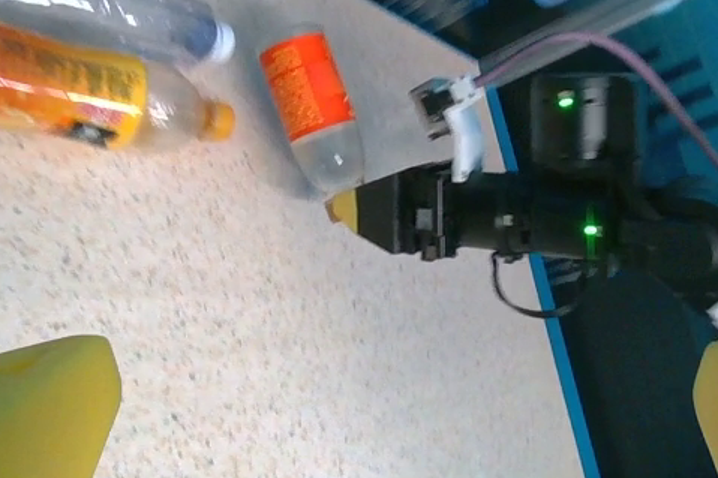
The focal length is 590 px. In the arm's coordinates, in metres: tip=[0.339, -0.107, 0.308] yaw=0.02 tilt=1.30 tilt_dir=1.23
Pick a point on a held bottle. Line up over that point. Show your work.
Held bottle: pixel (311, 104)
Spot straight below the gripper: left of the picture
Error right in the picture ≈ 0.144 m
Error up in the picture ≈ 0.276 m
Picture right, in the arm's axes = (cos(yaw), sin(yaw)) = (cos(0.02), sin(0.02)) = (1.000, 0.020)
Picture up, in the arm's axes = (-sin(yaw), cos(yaw)) = (-0.020, 1.000)
Move = error right × picture right + error up × picture up = 0.144 × (1.000, 0.020) + 0.276 × (-0.020, 1.000) = (0.138, 0.279) m
Target = tip + move = (0.339, -0.107) + (0.138, 0.279) = (0.477, 0.172) m
Length of the move = √(0.138² + 0.279²) = 0.311 m
Lined up already (within 0.02 m)? 0.311 ≥ 0.02, so no
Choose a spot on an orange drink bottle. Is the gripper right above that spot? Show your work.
Orange drink bottle: pixel (38, 81)
Spot straight below the gripper: left of the picture
Error right in the picture ≈ -0.024 m, ignoring height (the point only appears right of the landing spot because of the viewpoint)
Error up in the picture ≈ 0.187 m
Picture right, in the arm's axes = (cos(yaw), sin(yaw)) = (cos(0.02), sin(0.02)) = (1.000, 0.020)
Picture up, in the arm's axes = (-sin(yaw), cos(yaw)) = (-0.020, 1.000)
Move = error right × picture right + error up × picture up = -0.024 × (1.000, 0.020) + 0.187 × (-0.020, 1.000) = (-0.028, 0.187) m
Target = tip + move = (0.339, -0.107) + (-0.028, 0.187) = (0.311, 0.080) m
Length of the move = √((-0.028)² + 0.187²) = 0.189 m
Lined up (within 0.02 m)? 0.189 ≥ 0.02, so no
